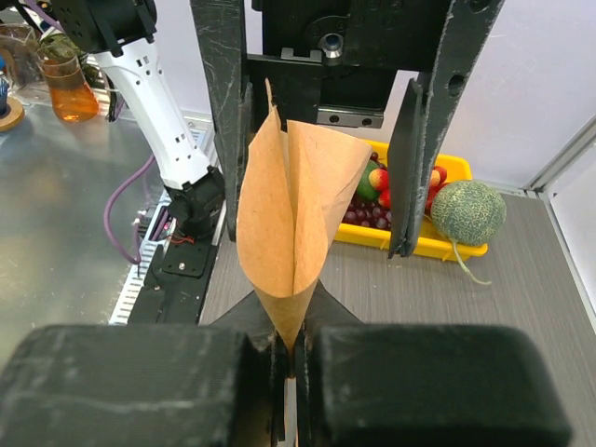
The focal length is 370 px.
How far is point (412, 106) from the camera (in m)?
0.169
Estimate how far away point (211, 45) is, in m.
0.150
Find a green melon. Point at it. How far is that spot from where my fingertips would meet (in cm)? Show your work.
Where the fingertips would meet: at (292, 267), depth ≈ 14.9 cm
Green melon: at (468, 211), depth ≈ 59.3 cm
Forward = object depth − fingertip depth = 59.3 − 14.9 = 44.4 cm
Right of the fingertips ≈ 28.0 cm
Down from the fingertips ≈ -3.6 cm
Straight-line distance = √(forward² + right² + down²) = √(44.4² + 28.0² + (-3.6)²) = 52.6 cm
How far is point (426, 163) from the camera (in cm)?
16.4
